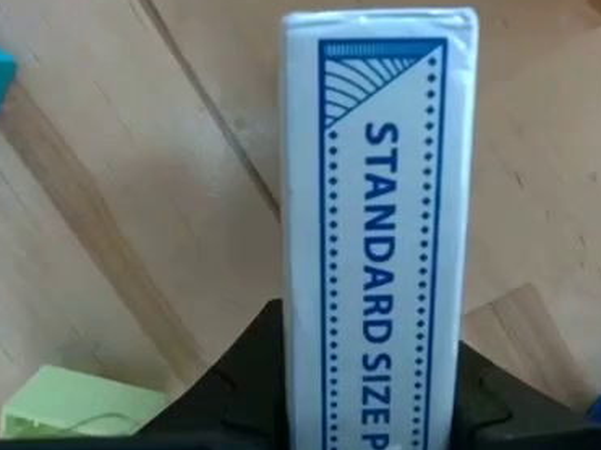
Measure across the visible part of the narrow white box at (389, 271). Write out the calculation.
Physical size ≈ 2.0 cm
Edge pixels: (287, 271), (464, 271)
Apparent size = 464 − 287 = 177 px
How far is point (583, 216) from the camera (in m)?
0.119
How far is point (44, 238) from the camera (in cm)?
12.7
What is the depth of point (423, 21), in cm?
5.1
